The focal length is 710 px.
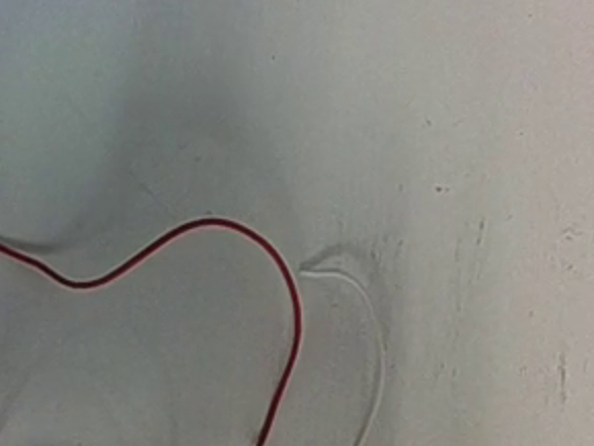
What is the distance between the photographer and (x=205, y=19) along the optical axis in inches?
9.17

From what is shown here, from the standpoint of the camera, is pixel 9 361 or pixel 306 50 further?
pixel 306 50

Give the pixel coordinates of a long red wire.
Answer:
(119, 271)

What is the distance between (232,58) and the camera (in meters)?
0.233

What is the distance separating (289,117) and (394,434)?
0.361 ft

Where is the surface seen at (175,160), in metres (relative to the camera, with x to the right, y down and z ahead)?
(-0.039, -0.020, 0.221)

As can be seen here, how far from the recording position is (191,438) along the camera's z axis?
0.678ft

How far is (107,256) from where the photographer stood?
21.0cm

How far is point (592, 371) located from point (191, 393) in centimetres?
14.9

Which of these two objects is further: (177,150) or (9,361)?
(177,150)

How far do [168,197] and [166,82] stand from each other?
0.127ft

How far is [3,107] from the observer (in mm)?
209

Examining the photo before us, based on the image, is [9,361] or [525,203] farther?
[525,203]

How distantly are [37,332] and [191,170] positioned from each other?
70 mm

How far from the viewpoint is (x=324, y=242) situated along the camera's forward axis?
0.751 ft

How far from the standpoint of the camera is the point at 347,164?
23.6 centimetres

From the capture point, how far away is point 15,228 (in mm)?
204

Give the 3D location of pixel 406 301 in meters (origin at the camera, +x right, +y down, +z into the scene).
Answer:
(0.037, 0.026, 0.233)
